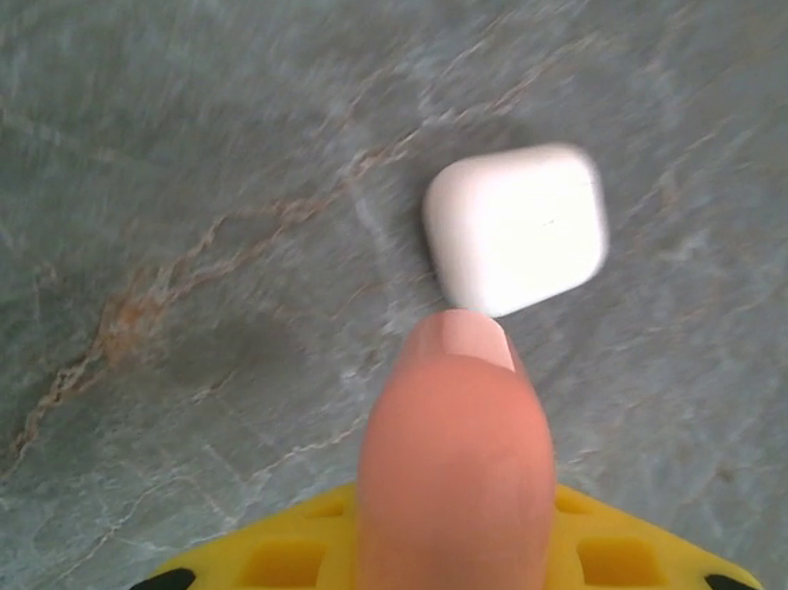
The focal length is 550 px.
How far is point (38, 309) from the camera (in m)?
0.106
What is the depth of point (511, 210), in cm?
14.9
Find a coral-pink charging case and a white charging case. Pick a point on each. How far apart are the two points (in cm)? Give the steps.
Coral-pink charging case: at (453, 476), depth ≈ 5.1 cm
White charging case: at (515, 227), depth ≈ 15.0 cm
Gap across the image ≈ 4.3 cm
Depth gap = 15.0 − 5.1 = 9.9 cm
Straight-line distance = √(gap across the image² + depth gap²) = √(4.3² + 9.9²) = 10.8 cm
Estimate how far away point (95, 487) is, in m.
0.111
